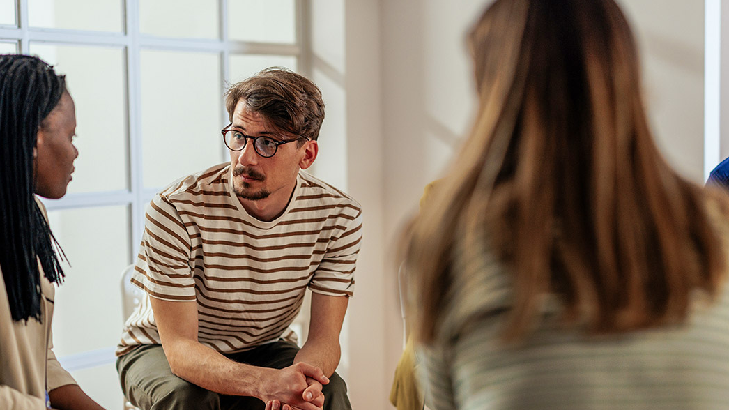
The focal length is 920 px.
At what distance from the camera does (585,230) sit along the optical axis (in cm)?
85

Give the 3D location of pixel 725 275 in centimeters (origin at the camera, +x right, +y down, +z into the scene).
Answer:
(34, 7, 86)

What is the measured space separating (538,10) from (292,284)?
126cm

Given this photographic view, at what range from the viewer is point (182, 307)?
1.95m

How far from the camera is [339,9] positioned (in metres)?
3.11

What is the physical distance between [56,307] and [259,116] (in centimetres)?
91

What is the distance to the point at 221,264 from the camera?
79.9 inches

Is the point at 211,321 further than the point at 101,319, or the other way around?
the point at 101,319

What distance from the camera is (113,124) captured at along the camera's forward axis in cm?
268

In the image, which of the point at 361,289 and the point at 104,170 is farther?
the point at 361,289

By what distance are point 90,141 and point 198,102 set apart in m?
0.42

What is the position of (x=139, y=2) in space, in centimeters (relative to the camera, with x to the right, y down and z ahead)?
(-66, -59, 272)

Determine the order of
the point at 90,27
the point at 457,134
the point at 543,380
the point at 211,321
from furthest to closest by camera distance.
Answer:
1. the point at 457,134
2. the point at 90,27
3. the point at 211,321
4. the point at 543,380

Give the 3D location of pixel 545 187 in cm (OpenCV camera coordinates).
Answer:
(17, -2, 86)

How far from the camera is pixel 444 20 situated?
10.2ft

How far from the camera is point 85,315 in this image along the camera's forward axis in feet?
8.53

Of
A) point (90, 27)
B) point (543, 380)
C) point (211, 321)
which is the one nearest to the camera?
point (543, 380)

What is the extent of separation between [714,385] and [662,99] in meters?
2.03

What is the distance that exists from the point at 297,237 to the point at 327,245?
0.25 ft

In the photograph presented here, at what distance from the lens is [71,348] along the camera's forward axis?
2.57 m

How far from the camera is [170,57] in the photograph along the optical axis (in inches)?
111

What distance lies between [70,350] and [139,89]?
0.78 m

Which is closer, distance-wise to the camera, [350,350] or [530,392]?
[530,392]
